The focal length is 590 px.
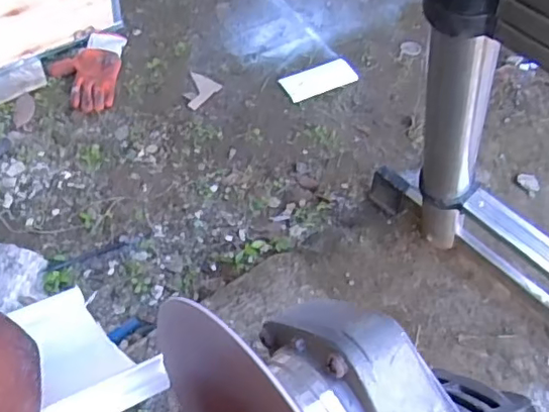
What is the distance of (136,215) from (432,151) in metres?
0.541

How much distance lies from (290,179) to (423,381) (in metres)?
0.952

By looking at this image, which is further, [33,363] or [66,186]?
[66,186]

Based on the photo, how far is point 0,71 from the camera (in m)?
1.206

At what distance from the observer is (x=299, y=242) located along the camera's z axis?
1.012 metres

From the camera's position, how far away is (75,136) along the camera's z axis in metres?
1.150

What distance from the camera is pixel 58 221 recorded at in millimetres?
1028

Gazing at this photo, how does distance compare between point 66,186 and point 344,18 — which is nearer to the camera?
point 66,186

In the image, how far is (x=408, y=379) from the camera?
6.42 inches

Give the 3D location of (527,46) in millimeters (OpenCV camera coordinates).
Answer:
(208, -131, 489)

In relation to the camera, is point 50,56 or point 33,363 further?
point 50,56

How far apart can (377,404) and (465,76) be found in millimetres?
495

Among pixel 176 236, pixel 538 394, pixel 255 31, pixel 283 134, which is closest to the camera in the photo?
pixel 538 394

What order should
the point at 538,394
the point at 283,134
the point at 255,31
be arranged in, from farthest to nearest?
1. the point at 255,31
2. the point at 283,134
3. the point at 538,394

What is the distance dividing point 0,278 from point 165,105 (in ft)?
1.555

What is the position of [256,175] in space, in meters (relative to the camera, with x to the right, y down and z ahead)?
(-0.034, -0.058, 1.116)

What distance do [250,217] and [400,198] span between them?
26.6cm

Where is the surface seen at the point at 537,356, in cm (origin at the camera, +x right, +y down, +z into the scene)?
(40.1, 23.0, 90.7)

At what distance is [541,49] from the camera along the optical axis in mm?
482

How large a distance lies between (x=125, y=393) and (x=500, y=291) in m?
0.885

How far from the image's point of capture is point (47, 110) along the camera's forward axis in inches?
46.32

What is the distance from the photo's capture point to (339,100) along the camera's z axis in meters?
1.234

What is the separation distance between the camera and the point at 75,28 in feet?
4.118
